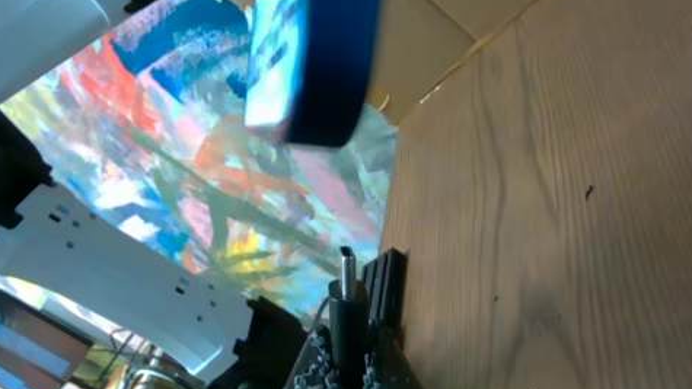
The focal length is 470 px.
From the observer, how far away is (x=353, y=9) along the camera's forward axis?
0.138 ft

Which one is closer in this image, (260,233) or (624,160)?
(624,160)

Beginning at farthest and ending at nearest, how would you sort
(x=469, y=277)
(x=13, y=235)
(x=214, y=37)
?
(x=214, y=37), (x=469, y=277), (x=13, y=235)

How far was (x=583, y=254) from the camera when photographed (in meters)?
0.367

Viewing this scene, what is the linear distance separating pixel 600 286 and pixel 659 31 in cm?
26.1

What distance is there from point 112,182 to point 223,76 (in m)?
0.506

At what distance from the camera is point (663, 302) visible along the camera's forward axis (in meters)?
0.295

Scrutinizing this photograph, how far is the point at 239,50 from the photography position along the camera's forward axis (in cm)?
89.1

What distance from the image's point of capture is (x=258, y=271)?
4.468 ft

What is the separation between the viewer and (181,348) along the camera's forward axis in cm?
37.1

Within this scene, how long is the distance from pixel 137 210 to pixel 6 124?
39.71 inches

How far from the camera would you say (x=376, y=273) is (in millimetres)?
588

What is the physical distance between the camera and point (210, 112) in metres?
1.004

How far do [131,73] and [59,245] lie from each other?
29.07 inches

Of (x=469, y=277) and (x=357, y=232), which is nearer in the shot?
(x=469, y=277)

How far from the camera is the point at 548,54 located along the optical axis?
58.0cm

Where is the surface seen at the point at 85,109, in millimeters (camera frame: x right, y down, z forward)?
(-594, -193, 1063)

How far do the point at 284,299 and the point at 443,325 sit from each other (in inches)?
40.30

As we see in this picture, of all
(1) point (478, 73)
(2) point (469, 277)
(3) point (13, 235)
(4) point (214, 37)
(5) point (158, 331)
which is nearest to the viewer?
(3) point (13, 235)

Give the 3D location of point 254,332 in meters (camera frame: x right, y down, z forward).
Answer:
(-0.077, 0.116, 0.394)

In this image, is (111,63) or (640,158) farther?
(111,63)

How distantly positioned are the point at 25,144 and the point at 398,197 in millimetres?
485

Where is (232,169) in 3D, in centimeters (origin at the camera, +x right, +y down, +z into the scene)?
(-26.7, -5.8, 110.8)
